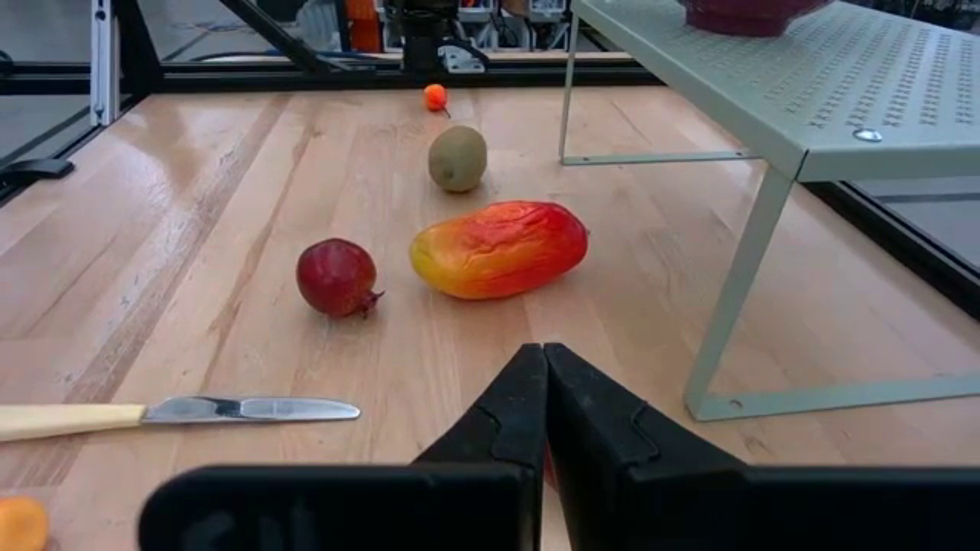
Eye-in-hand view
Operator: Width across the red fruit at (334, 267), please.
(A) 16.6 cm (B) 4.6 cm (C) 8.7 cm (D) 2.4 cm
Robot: B
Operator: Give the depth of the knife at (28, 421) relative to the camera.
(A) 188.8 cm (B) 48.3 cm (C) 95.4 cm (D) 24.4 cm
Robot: D
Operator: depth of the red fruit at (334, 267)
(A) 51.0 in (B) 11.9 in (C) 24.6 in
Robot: B
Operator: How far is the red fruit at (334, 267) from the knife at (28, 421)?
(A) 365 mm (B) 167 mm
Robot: B
